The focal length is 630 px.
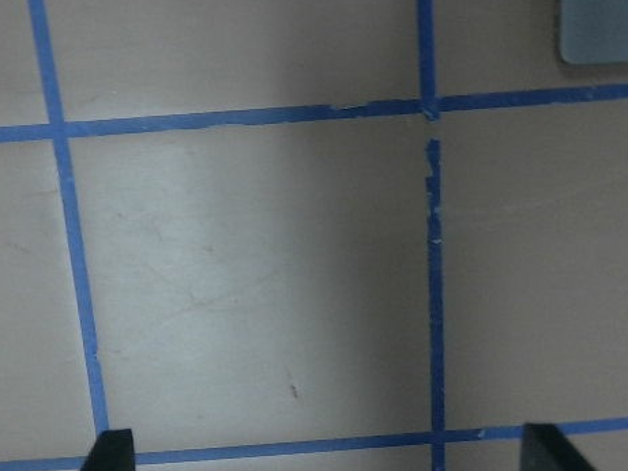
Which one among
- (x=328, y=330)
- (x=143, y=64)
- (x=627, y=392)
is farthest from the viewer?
(x=627, y=392)

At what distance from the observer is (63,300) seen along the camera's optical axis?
1.398 ft

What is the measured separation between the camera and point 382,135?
41.6cm

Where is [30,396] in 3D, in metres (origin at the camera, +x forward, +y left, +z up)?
(0.442, 0.202, -0.115)

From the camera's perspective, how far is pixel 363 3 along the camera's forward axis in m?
0.393

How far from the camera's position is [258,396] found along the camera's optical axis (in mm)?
457

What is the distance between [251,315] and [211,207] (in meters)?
0.081

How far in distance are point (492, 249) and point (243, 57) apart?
21.3cm

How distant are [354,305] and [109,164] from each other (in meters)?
0.192

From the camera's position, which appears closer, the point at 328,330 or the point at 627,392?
the point at 328,330

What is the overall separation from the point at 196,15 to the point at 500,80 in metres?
0.199

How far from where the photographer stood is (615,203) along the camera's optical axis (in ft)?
1.450

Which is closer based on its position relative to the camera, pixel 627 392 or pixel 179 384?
pixel 179 384

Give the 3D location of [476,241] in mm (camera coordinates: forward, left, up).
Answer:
(441, -110, -4)

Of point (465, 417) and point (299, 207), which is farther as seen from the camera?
point (465, 417)

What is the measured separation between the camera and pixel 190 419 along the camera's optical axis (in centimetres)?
45.7

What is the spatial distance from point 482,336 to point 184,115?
0.259m

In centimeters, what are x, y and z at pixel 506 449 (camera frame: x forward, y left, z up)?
(48.5, -14.2, -15.9)

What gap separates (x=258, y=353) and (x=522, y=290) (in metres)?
0.190

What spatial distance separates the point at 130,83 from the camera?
393mm

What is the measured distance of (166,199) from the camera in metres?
0.414

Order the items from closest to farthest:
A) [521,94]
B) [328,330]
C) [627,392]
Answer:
[521,94], [328,330], [627,392]

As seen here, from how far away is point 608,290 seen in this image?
1.504ft
